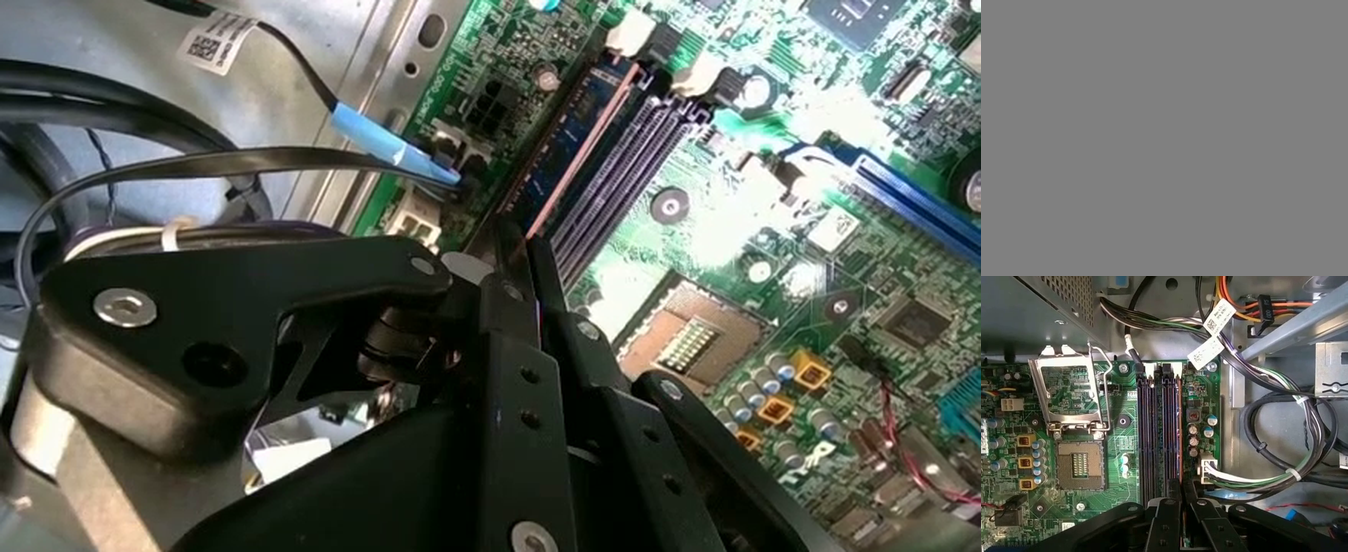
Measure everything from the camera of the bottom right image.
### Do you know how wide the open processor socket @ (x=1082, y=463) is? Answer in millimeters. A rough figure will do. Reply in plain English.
I'd estimate 40 mm.

